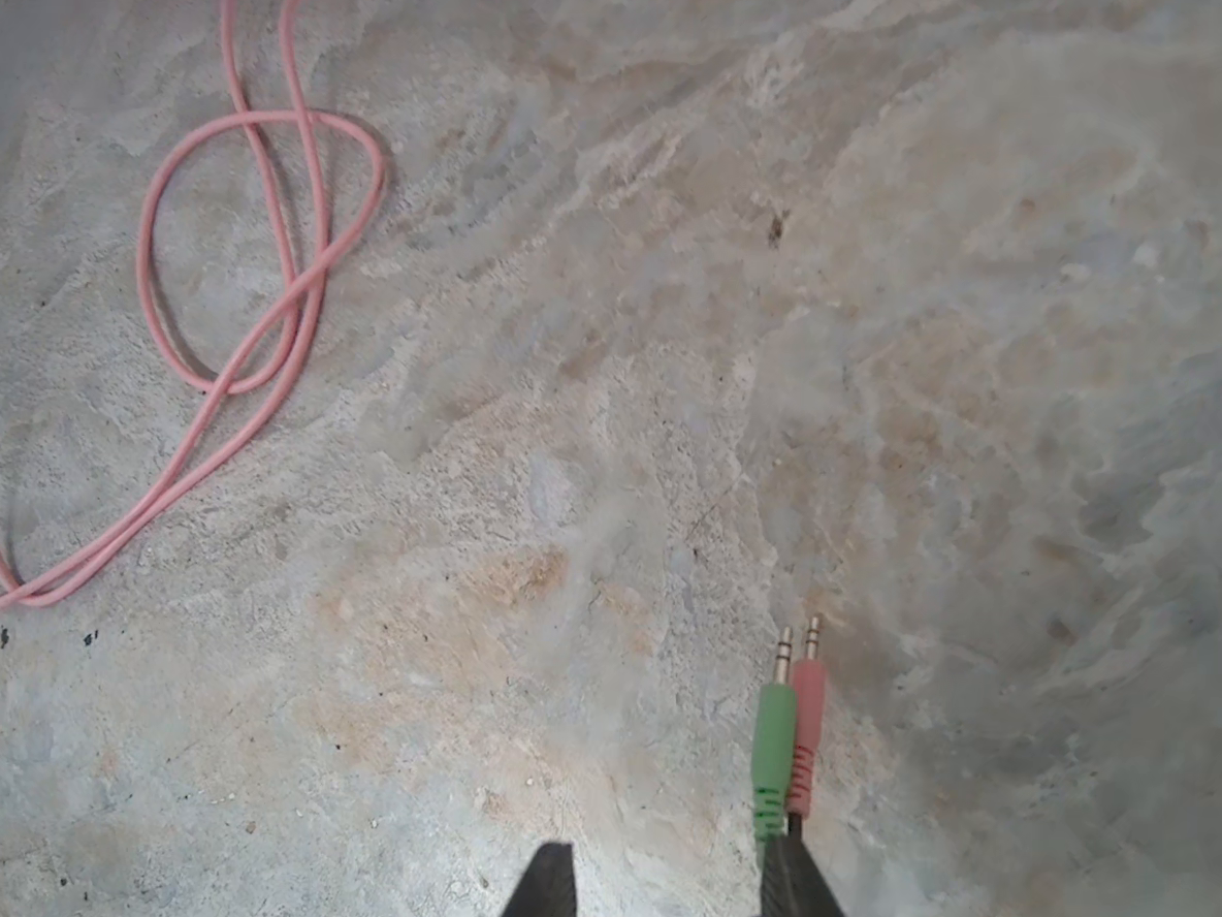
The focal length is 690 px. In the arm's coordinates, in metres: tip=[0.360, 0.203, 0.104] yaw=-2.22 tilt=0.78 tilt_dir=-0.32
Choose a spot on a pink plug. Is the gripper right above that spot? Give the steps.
Pink plug: pixel (801, 802)
Going straight down, the gripper lands at: (749, 801)
Offset right in the picture: about 0.011 m
Offset up in the picture: about -0.001 m
Picture right, in the arm's axes = (cos(yaw), sin(yaw)) = (cos(-2.22), sin(-2.22)) = (-0.605, -0.797)
Picture up, in the arm's axes = (-sin(yaw), cos(yaw)) = (0.797, -0.605)
Move = offset right * picture right + offset up * picture up = 0.011 * (-0.605, -0.797) + (-0.001) * (0.797, -0.605) = (-0.007, -0.008) m
Target = tip + move = (0.360, 0.203) + (-0.007, -0.008) = (0.353, 0.195) m
Length of the move = sqrt((-0.007)^2 + (-0.008)^2) = 0.011 m
Lined up (within 0.02 m)? 0.011 < 0.02, so yes
